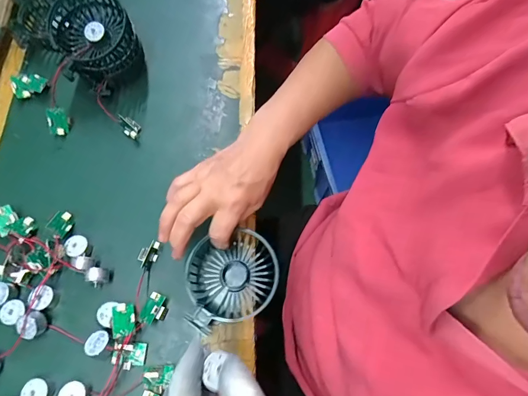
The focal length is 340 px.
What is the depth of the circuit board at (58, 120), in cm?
40.2
